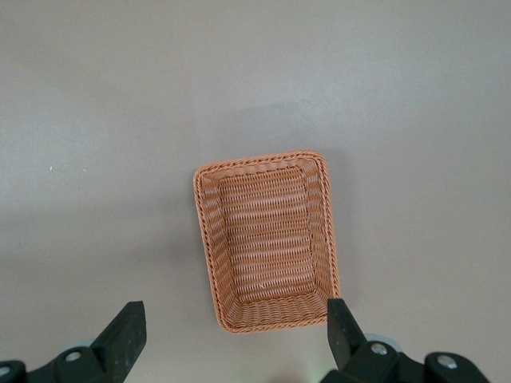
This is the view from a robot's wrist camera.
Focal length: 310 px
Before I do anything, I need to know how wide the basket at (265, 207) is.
Maybe 24.5 cm.
